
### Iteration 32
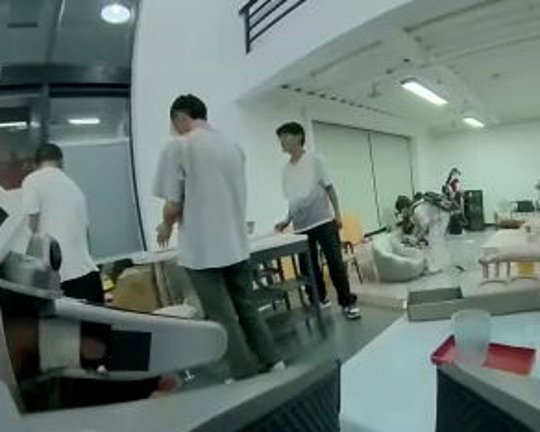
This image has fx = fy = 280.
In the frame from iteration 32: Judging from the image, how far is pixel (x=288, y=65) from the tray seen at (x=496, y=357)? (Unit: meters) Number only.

2.91


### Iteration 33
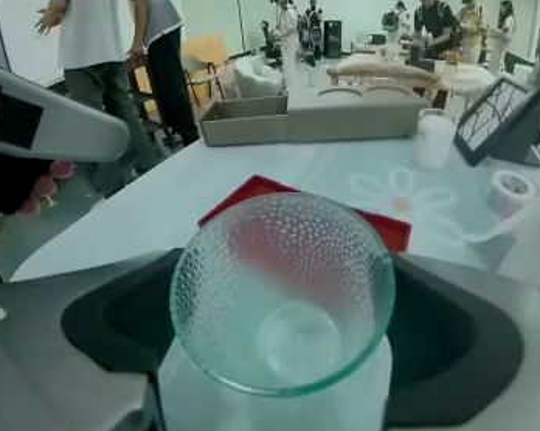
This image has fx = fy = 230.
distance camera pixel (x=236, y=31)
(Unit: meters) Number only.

3.62

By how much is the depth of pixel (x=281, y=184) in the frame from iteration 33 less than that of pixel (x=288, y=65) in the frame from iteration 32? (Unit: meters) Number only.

2.36

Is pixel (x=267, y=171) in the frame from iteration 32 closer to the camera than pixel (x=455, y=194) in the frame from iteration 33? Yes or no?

No.

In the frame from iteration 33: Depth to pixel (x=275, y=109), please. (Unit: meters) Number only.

0.43

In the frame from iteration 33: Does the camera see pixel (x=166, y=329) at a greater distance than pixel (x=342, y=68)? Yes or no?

No.

